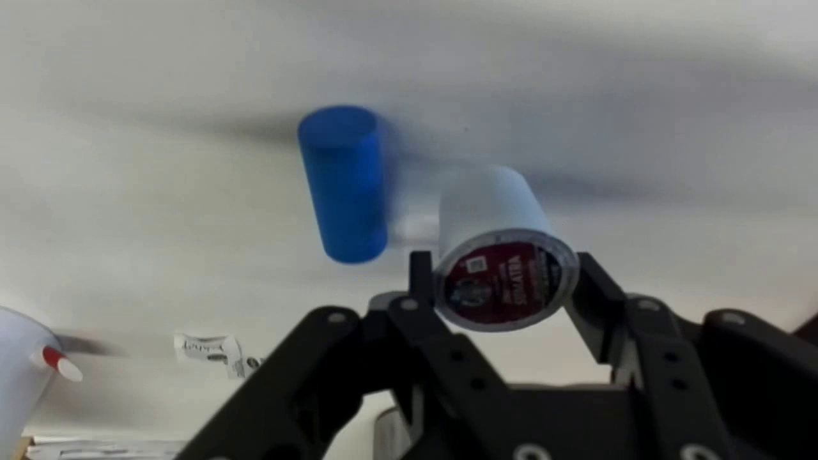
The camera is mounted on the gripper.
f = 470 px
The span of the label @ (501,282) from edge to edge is 3.9 cm.
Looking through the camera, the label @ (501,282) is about 15.4 cm away.
